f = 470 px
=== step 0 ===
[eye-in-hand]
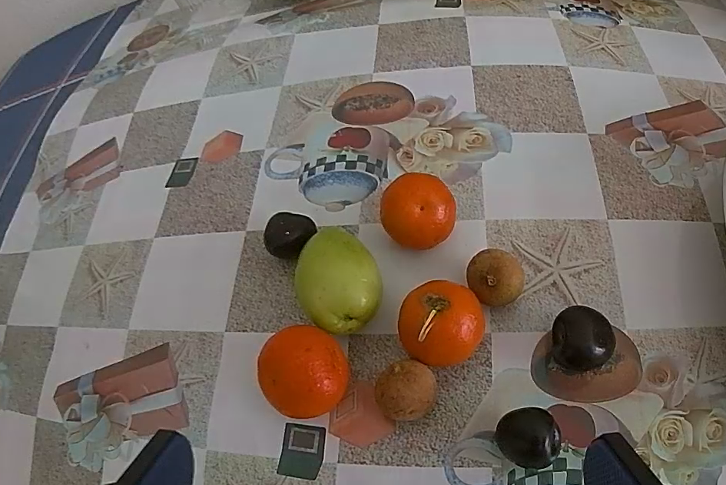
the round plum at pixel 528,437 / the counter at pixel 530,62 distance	24.8 centimetres
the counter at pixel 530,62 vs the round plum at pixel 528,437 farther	The counter
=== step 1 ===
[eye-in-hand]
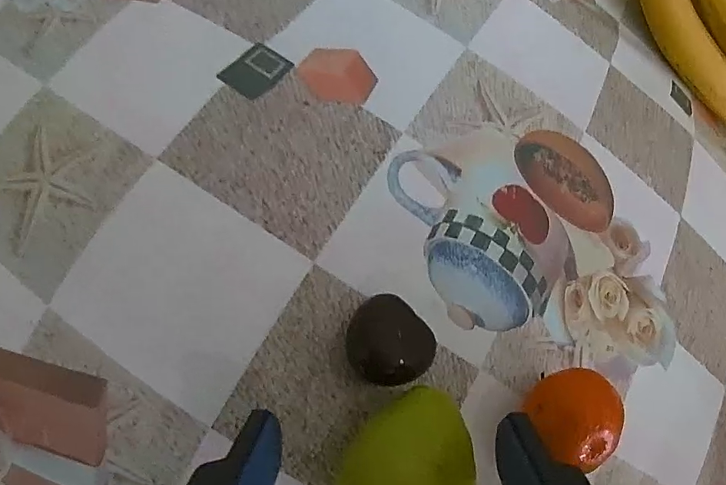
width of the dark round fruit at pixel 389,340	2.7 centimetres
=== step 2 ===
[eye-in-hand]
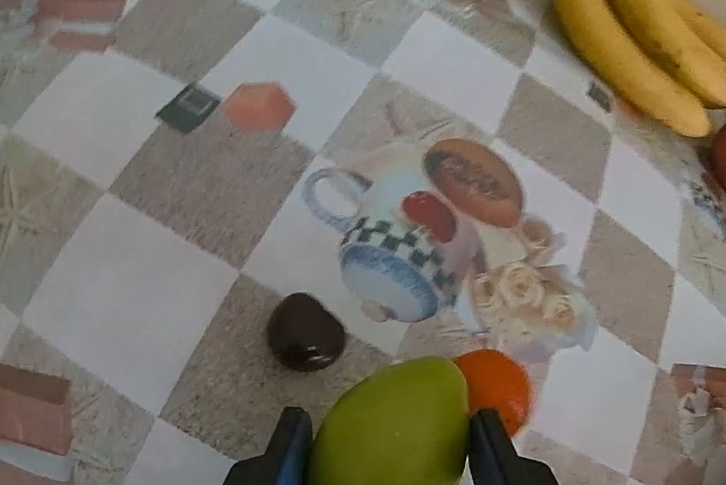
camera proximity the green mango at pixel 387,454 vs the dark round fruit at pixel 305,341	The green mango
